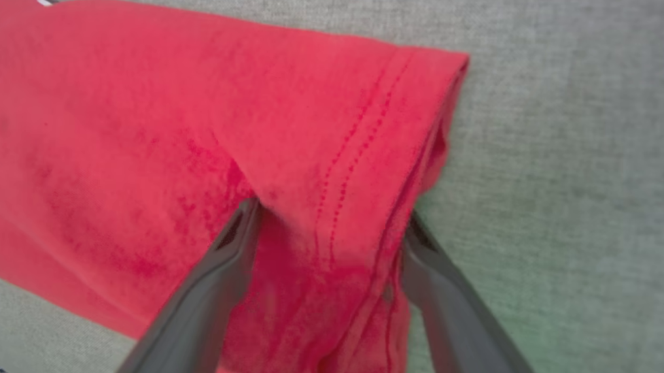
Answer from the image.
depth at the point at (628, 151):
83 mm
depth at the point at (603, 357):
85 mm
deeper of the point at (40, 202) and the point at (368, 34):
The point at (40, 202)
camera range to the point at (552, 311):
88 mm
